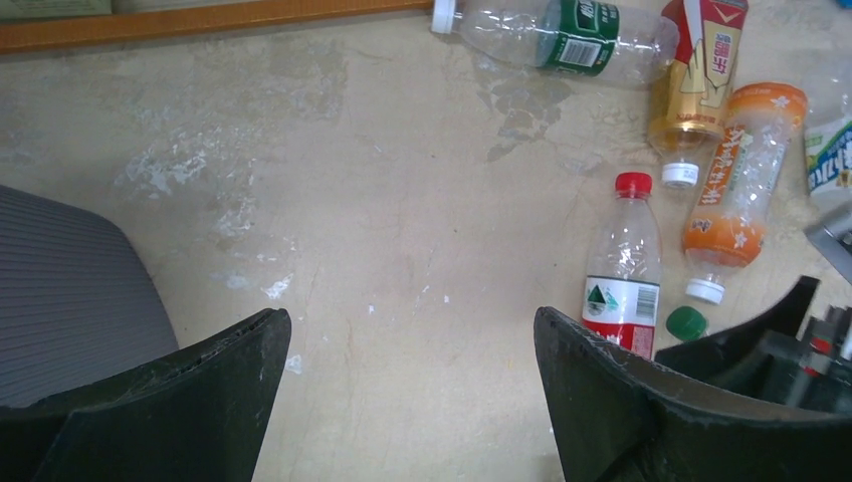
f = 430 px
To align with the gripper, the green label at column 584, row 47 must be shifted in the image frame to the left.
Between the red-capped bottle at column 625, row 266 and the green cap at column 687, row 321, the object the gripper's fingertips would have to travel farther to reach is the green cap.
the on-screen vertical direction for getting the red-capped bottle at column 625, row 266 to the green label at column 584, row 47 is up
